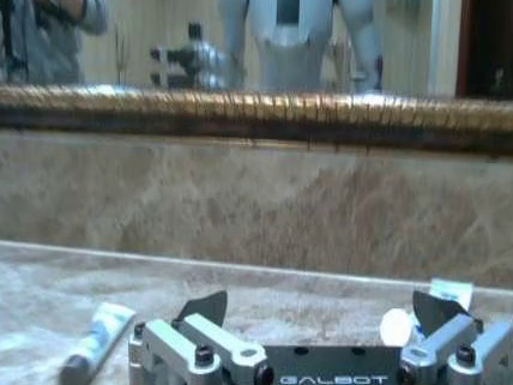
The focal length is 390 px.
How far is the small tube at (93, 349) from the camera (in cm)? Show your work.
Physical size ≈ 2.7 cm
Opposite edges: (80, 341), (106, 357)
Size in pixels = √((106 - 80)² + (357 - 341)²) = 31 px
Depth = focal length × physical size / size in pixels = 390 × 2.7 / 31 = 34.0 cm
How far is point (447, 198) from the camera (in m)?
0.488
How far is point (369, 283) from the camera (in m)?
0.504
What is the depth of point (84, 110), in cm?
52.8
